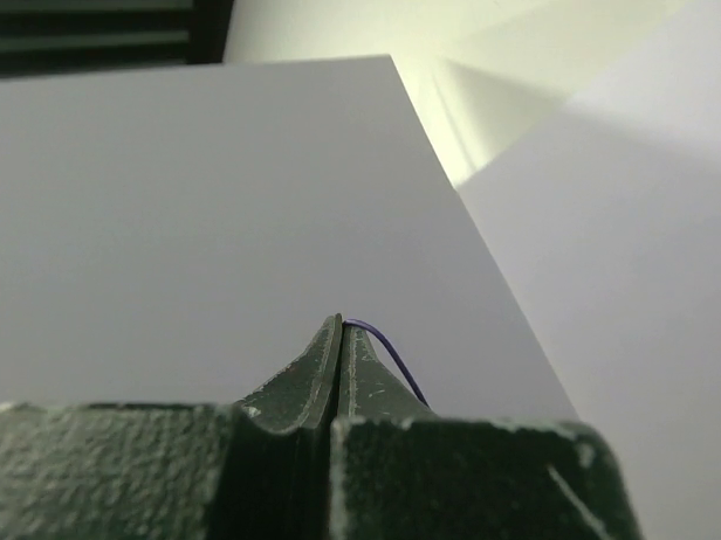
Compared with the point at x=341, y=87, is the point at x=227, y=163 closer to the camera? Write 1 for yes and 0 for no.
1
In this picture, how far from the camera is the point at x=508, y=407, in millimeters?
804 millimetres from the camera.
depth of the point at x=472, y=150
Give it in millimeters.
It's 1024 millimetres away.
